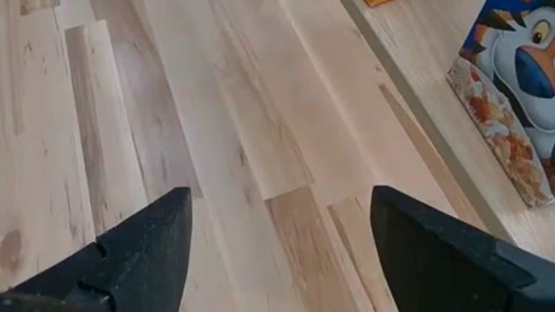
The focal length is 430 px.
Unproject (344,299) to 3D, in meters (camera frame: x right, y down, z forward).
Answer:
(0.046, 0.099, 0.306)

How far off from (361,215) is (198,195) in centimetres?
12.9

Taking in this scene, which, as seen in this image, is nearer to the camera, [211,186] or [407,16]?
[407,16]

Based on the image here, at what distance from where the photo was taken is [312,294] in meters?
0.308

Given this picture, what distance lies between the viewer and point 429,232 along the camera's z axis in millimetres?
81

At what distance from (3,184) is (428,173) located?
1.155 ft

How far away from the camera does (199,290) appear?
1.005 feet

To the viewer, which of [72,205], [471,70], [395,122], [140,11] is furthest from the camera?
[140,11]

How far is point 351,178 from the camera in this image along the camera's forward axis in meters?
0.349

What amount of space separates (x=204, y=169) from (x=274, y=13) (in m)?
0.188

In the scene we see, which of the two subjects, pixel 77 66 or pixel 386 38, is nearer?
pixel 386 38

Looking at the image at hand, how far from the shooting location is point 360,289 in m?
0.310

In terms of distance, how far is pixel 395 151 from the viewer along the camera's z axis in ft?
1.184

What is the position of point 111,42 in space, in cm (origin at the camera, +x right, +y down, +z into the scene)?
(-16.8, -11.5, 41.4)

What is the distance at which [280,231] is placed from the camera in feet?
1.077

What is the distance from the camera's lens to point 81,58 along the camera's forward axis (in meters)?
0.405

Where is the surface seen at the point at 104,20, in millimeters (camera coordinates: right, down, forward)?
(-184, -143, 429)

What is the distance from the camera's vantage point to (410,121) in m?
0.375

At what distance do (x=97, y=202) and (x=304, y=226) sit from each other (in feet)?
0.545

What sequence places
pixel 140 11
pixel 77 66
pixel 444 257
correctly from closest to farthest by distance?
pixel 444 257 < pixel 77 66 < pixel 140 11

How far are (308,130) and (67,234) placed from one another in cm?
21.2

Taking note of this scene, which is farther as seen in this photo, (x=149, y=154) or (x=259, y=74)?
(x=259, y=74)

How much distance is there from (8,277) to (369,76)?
0.342 m
